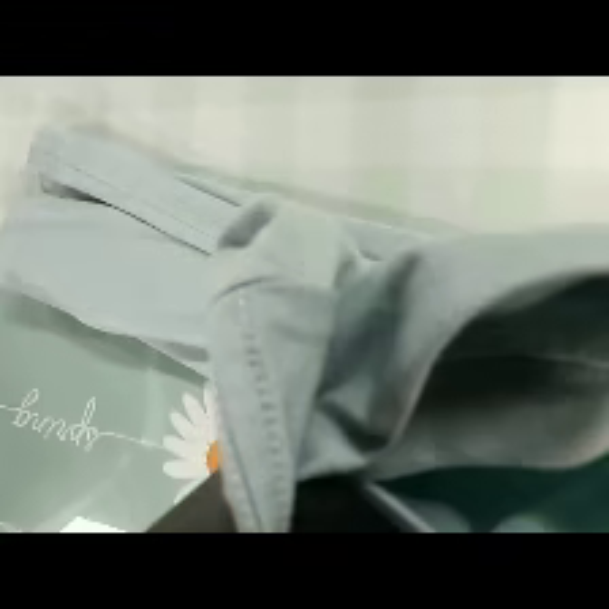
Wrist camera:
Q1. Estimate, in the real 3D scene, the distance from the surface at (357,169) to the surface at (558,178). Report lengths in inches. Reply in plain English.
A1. Just about 4.6 in.

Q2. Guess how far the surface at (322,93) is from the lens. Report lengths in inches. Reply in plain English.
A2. 16.0 in from the camera.

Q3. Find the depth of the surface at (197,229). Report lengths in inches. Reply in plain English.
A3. It's 17.6 in away.

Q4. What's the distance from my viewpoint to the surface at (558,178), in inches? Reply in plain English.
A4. It's 13.6 in away.

